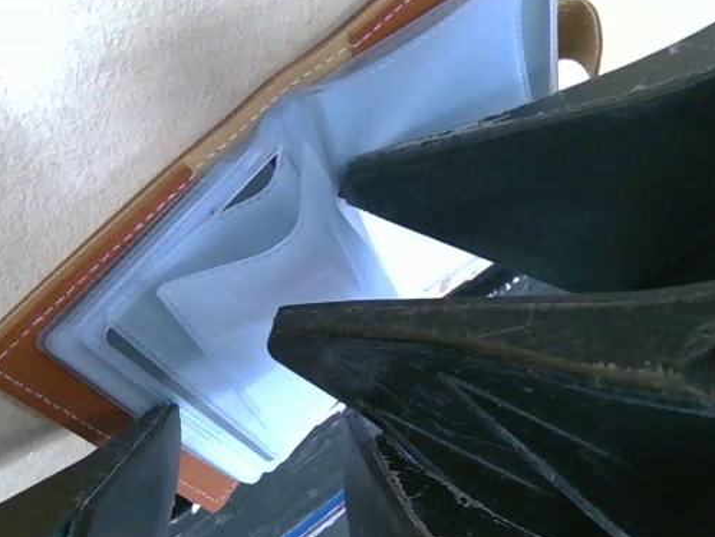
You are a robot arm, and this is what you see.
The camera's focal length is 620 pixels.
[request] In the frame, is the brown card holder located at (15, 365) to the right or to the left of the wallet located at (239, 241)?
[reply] Left
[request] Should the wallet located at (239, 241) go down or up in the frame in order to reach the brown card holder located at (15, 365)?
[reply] Down
